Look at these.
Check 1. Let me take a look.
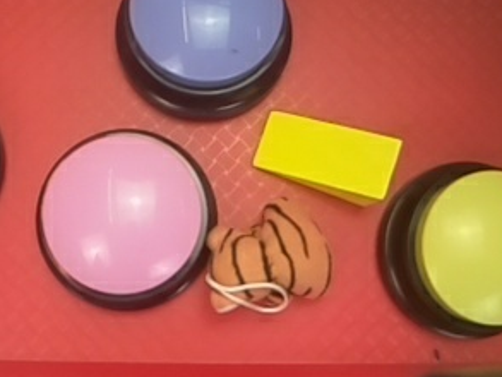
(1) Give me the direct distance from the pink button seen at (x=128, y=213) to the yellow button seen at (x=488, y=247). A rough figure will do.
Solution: It's about 17 centimetres.
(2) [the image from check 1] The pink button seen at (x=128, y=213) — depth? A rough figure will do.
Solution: That's 26 centimetres.
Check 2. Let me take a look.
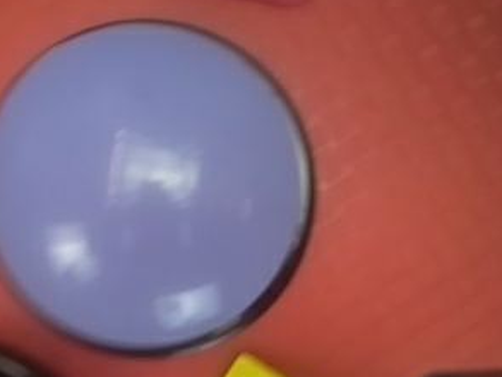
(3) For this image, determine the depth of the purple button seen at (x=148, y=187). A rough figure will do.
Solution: Depth: 13 centimetres.
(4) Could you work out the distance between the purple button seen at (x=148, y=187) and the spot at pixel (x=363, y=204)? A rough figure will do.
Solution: roughly 7 centimetres
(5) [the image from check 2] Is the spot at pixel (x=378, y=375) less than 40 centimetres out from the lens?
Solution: yes
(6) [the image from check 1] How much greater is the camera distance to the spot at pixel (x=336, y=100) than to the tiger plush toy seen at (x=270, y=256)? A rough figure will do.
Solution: Looks like 5 centimetres.
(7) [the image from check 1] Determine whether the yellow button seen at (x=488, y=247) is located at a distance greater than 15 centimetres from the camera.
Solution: yes
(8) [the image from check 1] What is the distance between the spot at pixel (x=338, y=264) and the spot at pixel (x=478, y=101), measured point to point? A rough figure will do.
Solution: About 12 centimetres, straight-line.
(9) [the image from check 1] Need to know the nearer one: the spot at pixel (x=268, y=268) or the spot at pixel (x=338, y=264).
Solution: I'd say the spot at pixel (x=268, y=268).
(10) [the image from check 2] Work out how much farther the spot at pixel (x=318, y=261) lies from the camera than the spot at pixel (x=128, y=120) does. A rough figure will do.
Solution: The gap is 4 centimetres.
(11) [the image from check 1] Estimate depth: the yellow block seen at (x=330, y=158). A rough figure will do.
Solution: Around 29 centimetres.
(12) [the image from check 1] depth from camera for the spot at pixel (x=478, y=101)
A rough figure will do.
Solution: Looks like 32 centimetres.
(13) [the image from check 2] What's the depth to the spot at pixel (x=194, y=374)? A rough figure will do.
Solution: Its depth is about 16 centimetres.
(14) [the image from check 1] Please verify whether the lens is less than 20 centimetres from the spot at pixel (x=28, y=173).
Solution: no
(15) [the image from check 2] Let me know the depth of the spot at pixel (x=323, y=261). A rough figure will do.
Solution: Depth: 17 centimetres.
